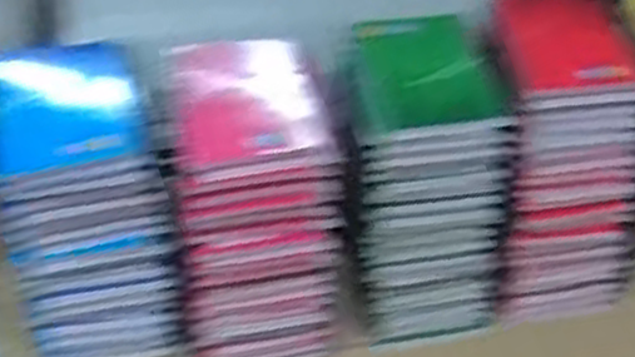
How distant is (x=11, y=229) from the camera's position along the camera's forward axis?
661 millimetres

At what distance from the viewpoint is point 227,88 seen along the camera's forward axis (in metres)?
0.700

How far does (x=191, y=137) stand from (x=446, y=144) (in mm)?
168

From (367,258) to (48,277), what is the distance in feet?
0.720

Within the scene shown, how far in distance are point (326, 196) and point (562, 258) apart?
22.8cm

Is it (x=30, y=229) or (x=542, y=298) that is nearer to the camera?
(x=30, y=229)

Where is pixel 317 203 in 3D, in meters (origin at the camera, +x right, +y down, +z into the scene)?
(0.000, 0.016, 0.658)

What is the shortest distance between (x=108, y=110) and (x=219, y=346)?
192 millimetres

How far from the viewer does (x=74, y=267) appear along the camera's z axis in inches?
27.15

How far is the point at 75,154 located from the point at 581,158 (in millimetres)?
348

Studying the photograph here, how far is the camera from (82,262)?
69.0cm

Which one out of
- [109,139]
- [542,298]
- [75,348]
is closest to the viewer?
[109,139]

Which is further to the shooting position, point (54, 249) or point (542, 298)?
point (542, 298)

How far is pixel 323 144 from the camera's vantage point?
0.660 metres

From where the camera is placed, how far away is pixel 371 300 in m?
0.770

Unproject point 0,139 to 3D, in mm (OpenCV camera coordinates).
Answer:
(-194, -24, 649)

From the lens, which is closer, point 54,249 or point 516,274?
point 54,249

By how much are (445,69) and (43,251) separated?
297mm

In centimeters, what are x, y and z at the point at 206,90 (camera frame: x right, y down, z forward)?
(-7.4, -5.9, 69.4)

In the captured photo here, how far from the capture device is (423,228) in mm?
718

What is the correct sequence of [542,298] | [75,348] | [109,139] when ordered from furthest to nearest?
[542,298] → [75,348] → [109,139]

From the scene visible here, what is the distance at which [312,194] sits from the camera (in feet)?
2.145

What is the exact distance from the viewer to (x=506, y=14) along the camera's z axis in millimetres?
766
